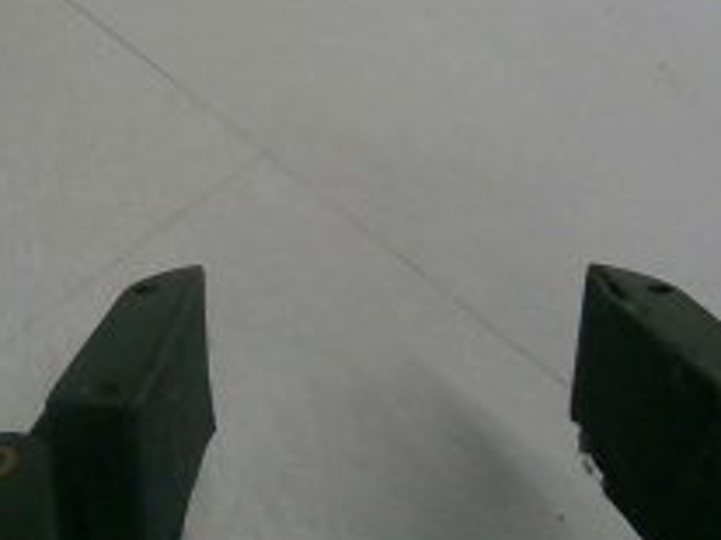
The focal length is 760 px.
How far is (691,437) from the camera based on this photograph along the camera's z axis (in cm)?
7.5

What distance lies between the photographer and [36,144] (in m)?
0.150

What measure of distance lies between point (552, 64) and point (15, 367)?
13.3 cm

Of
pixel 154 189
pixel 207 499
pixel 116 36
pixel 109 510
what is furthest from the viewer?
pixel 116 36

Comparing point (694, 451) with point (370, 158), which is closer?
point (694, 451)

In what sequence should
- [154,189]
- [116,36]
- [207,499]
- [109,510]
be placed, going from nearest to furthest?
1. [109,510]
2. [207,499]
3. [154,189]
4. [116,36]

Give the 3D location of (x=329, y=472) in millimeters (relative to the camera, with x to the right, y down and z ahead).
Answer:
(-5, 32, 120)

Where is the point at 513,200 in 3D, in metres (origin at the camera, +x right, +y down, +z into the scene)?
(0.031, -0.014, 0.156)

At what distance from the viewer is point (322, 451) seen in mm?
121

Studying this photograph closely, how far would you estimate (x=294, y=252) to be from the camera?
0.142 meters

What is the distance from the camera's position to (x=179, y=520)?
82mm

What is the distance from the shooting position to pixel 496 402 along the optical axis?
130 mm

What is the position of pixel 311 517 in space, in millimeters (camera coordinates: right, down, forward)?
(-8, 38, 115)

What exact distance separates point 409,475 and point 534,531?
2.1 cm

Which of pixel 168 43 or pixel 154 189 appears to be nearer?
pixel 154 189

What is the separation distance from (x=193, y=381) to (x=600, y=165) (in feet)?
0.355

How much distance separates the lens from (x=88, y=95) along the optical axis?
0.159 m

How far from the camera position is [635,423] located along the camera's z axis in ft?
0.278

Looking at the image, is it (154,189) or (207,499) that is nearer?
(207,499)

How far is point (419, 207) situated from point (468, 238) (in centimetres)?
1.2

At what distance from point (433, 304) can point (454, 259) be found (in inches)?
0.45

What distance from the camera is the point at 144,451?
0.069m

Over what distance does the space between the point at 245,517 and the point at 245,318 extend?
0.035m
